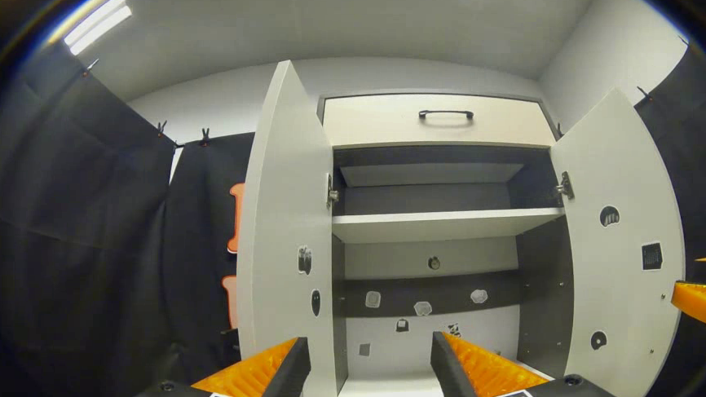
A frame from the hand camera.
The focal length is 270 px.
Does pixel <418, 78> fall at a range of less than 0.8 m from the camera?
No.
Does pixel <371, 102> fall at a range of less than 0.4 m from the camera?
No.
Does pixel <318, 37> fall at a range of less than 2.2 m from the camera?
Yes.
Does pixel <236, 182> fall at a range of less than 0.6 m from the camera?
No.
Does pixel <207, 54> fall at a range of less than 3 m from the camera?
Yes.
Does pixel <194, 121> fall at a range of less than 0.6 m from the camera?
No.
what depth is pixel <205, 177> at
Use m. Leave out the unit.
0.96
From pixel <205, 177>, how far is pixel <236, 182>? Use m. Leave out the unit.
0.17
